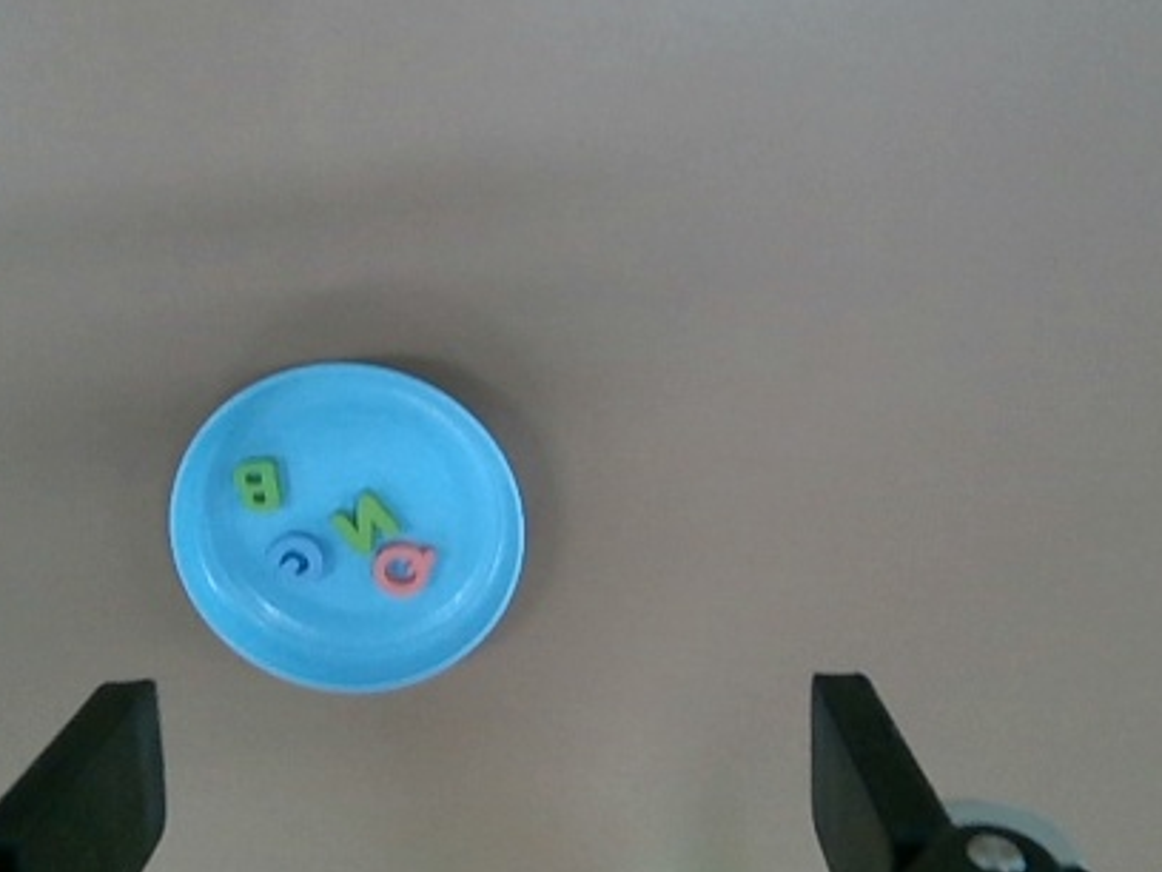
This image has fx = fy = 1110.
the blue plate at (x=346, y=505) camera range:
63 cm.
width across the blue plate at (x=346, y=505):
20 cm.
